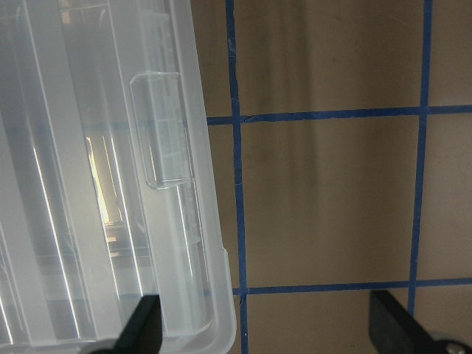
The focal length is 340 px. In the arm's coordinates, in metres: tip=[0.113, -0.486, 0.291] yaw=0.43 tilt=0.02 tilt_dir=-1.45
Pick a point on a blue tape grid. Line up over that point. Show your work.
Blue tape grid: at (423, 110)
Spot straight below the gripper: (248, 191)
Error right in the image ≈ 0.222 m
Error up in the image ≈ 0.100 m
Image right, in the arm's axes = (cos(yaw), sin(yaw)) = (cos(0.43), sin(0.43)) = (0.909, 0.417)
Image up, in the arm's axes = (-sin(yaw), cos(yaw)) = (-0.417, 0.909)
Move = error right × image right + error up × image up = 0.222 × (0.909, 0.417) + 0.100 × (-0.417, 0.909) = (0.160, 0.183) m
New position = tip + move = (0.113, -0.486) + (0.160, 0.183) = (0.273, -0.303) m
Length of the move = √(0.160² + 0.183²) = 0.243 m
Lined up already (within 0.02 m)? 0.243 ≥ 0.02, so no
